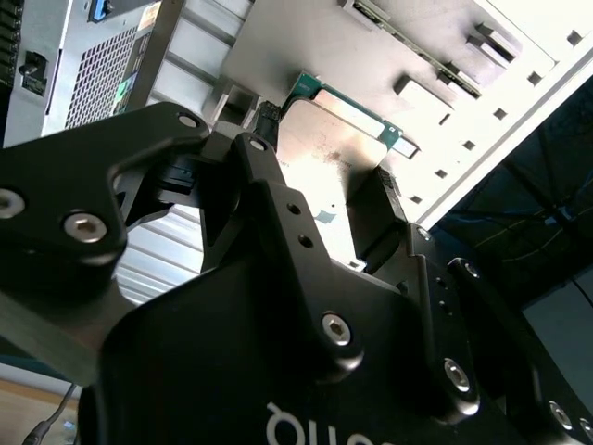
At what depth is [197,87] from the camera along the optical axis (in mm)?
339

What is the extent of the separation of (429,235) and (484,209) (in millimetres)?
1433

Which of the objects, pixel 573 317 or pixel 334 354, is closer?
pixel 334 354

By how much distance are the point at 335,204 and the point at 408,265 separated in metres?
0.058

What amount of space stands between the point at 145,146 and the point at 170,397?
59 millimetres

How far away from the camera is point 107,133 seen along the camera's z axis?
0.085 metres

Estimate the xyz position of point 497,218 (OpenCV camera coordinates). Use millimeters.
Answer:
(784, -11, 1412)

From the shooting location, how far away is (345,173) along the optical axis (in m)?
0.152

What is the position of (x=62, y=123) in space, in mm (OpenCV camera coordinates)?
(-131, -55, 206)

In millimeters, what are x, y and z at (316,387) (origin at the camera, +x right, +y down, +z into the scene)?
(4, 30, 66)

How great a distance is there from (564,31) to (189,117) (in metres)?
0.359

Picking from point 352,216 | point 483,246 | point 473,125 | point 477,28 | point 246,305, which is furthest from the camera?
point 483,246

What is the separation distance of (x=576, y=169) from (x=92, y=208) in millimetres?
1647

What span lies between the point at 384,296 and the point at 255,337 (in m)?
0.041

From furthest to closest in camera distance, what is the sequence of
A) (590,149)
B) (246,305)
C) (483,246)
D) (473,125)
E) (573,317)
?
(483,246)
(590,149)
(573,317)
(473,125)
(246,305)

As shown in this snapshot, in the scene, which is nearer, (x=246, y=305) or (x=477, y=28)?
(x=246, y=305)

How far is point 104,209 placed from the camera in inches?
2.70

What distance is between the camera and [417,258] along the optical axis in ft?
0.361

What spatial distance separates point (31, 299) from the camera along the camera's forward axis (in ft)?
0.199

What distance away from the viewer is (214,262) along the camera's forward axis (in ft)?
0.341

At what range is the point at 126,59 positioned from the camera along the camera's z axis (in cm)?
26.6

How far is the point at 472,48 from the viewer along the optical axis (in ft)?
1.032

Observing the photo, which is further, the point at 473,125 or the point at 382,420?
the point at 473,125
